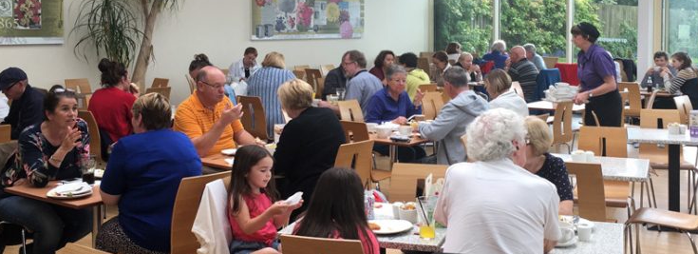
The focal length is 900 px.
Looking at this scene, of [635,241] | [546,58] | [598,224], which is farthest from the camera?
[546,58]

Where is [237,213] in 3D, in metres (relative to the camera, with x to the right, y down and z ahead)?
(-0.52, 0.41, 4.23)

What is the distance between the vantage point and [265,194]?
175 inches

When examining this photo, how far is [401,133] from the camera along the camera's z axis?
726cm

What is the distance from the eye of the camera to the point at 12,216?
4970 millimetres

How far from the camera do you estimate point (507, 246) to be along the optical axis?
3.26 metres

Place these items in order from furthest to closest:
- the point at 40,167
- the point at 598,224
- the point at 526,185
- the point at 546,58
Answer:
the point at 546,58 > the point at 40,167 > the point at 598,224 > the point at 526,185

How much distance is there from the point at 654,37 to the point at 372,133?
9242 millimetres

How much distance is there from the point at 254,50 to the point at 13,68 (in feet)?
17.9

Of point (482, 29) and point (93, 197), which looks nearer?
point (93, 197)

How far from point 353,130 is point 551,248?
3.46 meters

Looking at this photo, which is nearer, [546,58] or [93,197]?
[93,197]

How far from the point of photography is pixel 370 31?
16.7m

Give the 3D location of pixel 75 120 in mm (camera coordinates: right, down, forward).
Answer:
(-1566, -38, 5143)

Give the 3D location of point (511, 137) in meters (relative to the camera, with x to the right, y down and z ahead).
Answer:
(0.61, 0.04, 3.39)

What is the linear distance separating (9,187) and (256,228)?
1.75 m

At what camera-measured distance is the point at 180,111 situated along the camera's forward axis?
19.9 feet

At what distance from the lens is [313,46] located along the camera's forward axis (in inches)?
609

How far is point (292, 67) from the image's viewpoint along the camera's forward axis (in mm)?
14918

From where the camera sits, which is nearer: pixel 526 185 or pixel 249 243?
pixel 526 185

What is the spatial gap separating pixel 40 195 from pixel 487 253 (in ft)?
8.83

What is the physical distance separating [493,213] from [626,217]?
14.5 feet

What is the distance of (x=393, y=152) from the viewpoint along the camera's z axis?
25.9ft
